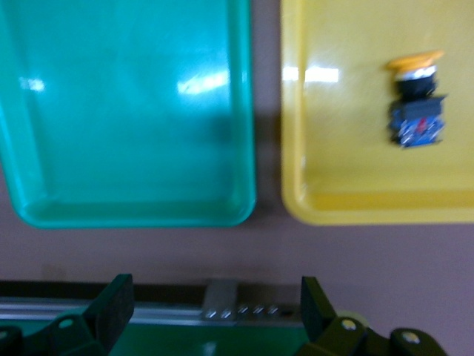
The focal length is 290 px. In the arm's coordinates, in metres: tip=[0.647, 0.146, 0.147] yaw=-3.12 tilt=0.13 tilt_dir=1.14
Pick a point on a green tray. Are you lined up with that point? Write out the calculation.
Green tray: at (125, 110)
Where the gripper would land: (234, 207)
Error right in the picture ≈ -0.109 m
Error up in the picture ≈ 0.096 m
Picture right, in the arm's axes = (cos(yaw), sin(yaw)) = (cos(-3.12), sin(-3.12)) = (-1.000, -0.022)
Picture up, in the arm's axes = (-sin(yaw), cos(yaw)) = (0.022, -1.000)
Move = error right × picture right + error up × picture up = -0.109 × (-1.000, -0.022) + 0.096 × (0.022, -1.000) = (0.111, -0.094) m
New position = tip + move = (0.647, 0.146) + (0.111, -0.094) = (0.758, 0.052) m
Length of the move = √(0.111² + (-0.094)²) = 0.145 m
Lined up (within 0.02 m)? 0.145 ≥ 0.02, so no
